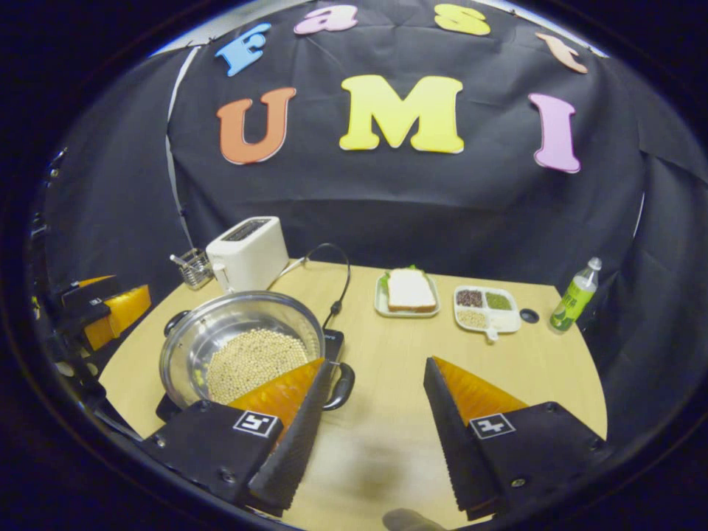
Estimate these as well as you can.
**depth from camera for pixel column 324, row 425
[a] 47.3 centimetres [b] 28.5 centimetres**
b

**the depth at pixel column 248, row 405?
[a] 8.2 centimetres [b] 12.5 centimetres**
a

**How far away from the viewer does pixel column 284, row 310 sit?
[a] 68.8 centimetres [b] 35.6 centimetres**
b

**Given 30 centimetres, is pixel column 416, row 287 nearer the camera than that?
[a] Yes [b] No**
b

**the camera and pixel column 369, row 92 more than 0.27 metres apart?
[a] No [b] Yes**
b

